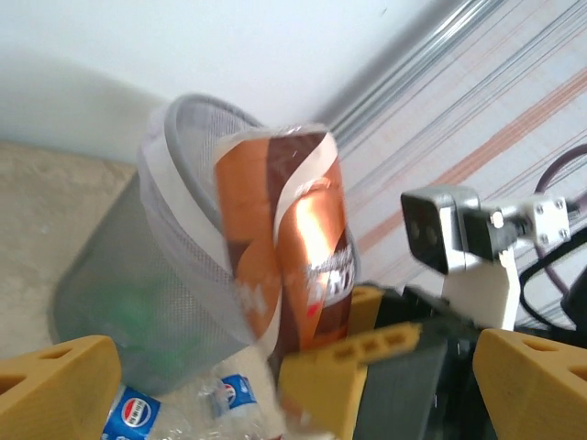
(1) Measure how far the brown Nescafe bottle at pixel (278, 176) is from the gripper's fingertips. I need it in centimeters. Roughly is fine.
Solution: The brown Nescafe bottle at pixel (278, 176) is 7 cm away.
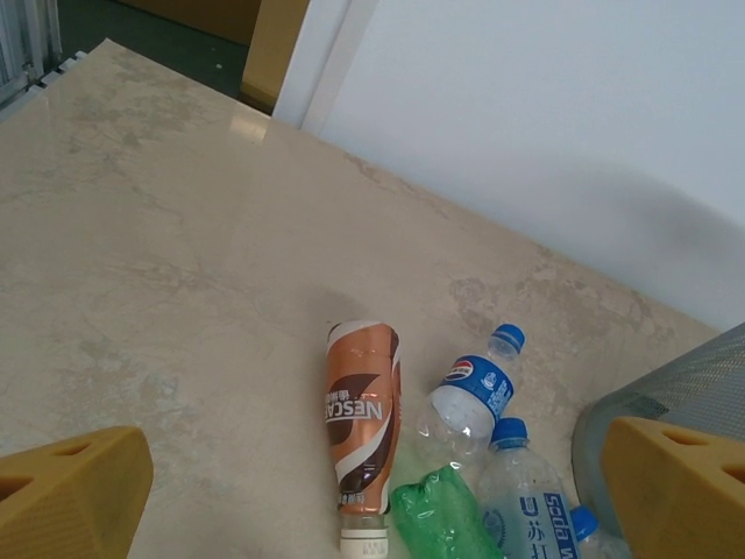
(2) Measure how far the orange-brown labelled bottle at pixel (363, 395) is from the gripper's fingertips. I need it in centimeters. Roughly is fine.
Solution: The orange-brown labelled bottle at pixel (363, 395) is 24 cm away.
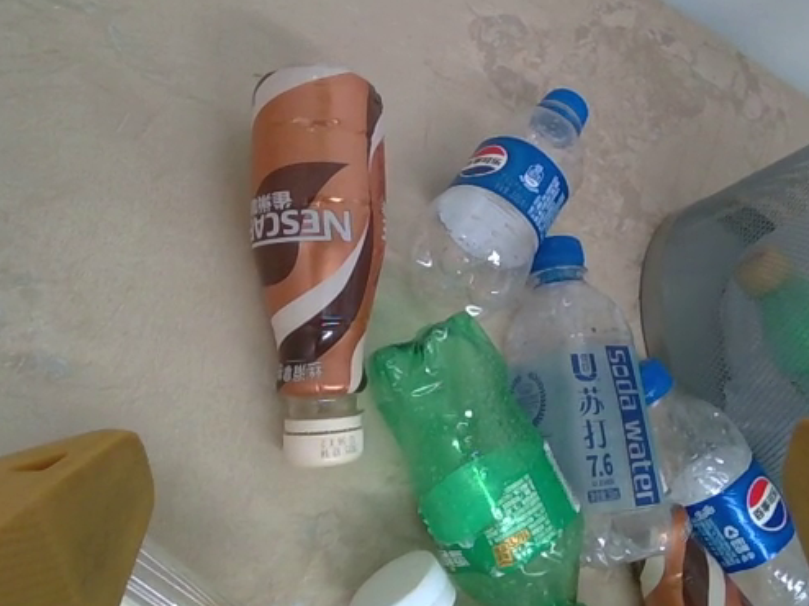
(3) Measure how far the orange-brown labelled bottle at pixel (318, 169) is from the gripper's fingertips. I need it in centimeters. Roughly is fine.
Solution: The orange-brown labelled bottle at pixel (318, 169) is 18 cm away.
